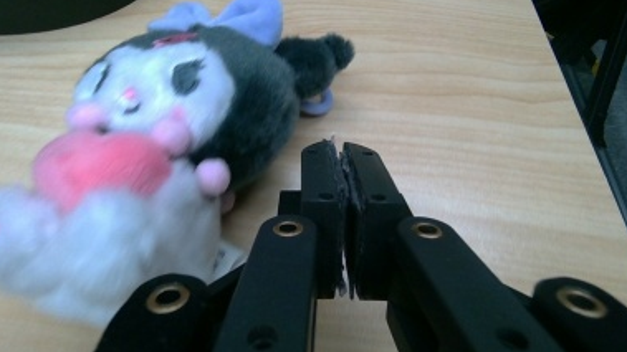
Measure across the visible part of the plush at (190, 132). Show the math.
Physical span ≈ 11.2 cm
Edge pixels: (46, 309), (281, 21)
Apparent span = √((281 − 46)² + (309 − 21)²) = 372 px
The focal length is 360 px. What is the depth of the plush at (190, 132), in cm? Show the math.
Depth = focal length × physical span ÷ apparent span = 360 × 11.2 ÷ 372 = 10.8 cm
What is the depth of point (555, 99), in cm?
17.9
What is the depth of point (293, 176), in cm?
14.3
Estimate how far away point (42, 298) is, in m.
0.083
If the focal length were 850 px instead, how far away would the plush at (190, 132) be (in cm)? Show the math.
Depth = focal length × physical span ÷ apparent span = 850 × 11.2 ÷ 372 = 25.6 cm
